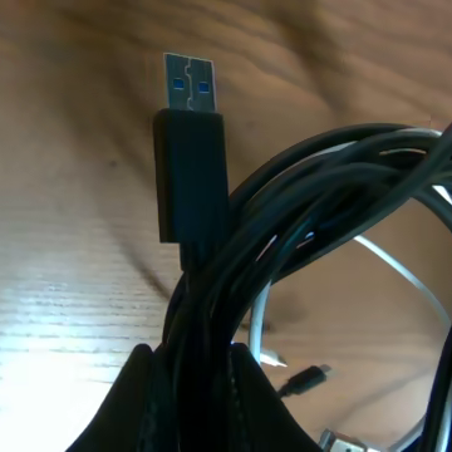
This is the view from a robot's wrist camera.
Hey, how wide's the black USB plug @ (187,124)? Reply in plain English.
roughly 1.7 centimetres
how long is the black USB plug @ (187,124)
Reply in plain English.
My estimate is 5.2 centimetres.
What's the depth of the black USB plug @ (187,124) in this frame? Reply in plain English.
Close to 9.5 centimetres.
